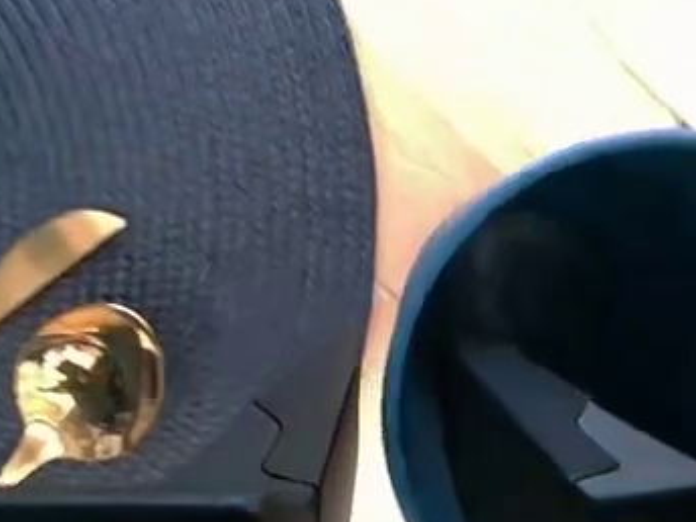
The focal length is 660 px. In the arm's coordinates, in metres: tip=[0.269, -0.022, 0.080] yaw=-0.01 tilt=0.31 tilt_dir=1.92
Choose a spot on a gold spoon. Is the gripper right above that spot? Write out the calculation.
Gold spoon: pixel (90, 363)
Going straight down, the gripper lands at: (426, 289)
Gap right in the picture: about -0.092 m
Gap up in the picture: about -0.019 m
Picture right, in the arm's axes = (cos(yaw), sin(yaw)) = (cos(-0.01), sin(-0.01)) = (1.000, -0.010)
Picture up, in the arm's axes = (-sin(yaw), cos(yaw)) = (0.010, 1.000)
Move = gap right * picture right + gap up * picture up = -0.092 * (1.000, -0.010) + (-0.019) * (0.010, 1.000) = (-0.092, -0.018) m
Target = tip + move = (0.269, -0.022) + (-0.092, -0.018) = (0.177, -0.040) m
Distance to move = sqrt((-0.092)^2 + (-0.018)^2) = 0.094 m
Lined up (within 0.02 m)? 0.094 >= 0.02, so no
